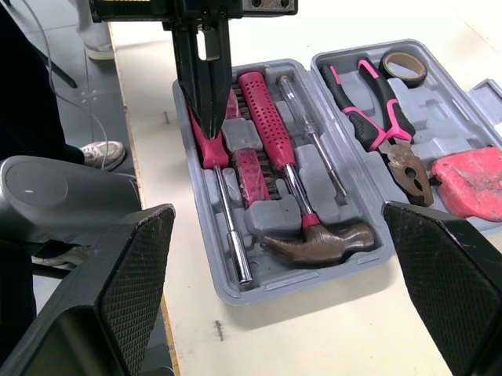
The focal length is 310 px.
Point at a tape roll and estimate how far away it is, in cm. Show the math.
Position in the image: (401, 66)
Edges: (382, 58), (425, 78)
Apparent size = √((425 − 382)² + (78 − 58)²) = 47 px
True size ≈ 4.4 cm
Distance = focal length × true size / apparent size = 310 × 4.4 / 47 = 29.0 cm
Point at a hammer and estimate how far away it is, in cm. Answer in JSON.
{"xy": [323, 247], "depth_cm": 20.1}
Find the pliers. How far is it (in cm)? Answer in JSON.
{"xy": [393, 140], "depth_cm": 24.6}
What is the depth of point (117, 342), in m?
0.062
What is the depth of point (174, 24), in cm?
17.7
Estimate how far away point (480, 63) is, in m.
0.305
